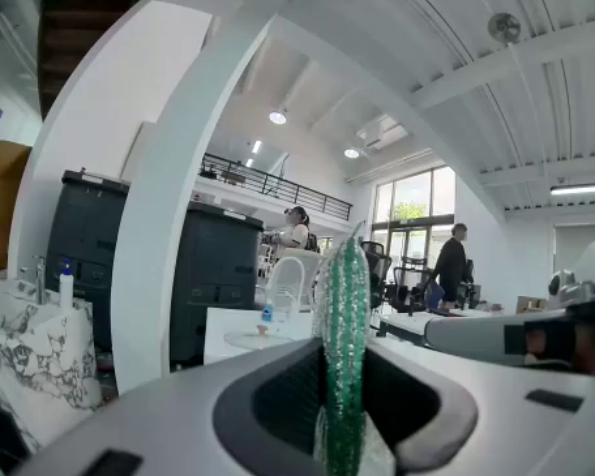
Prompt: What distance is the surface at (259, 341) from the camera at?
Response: about 780mm

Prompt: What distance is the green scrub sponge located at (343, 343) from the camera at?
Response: about 81mm

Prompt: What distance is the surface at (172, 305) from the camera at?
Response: about 937mm

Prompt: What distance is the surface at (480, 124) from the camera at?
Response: about 1408mm

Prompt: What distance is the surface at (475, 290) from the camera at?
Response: about 2153mm

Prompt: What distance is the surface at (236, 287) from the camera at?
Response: about 1165mm

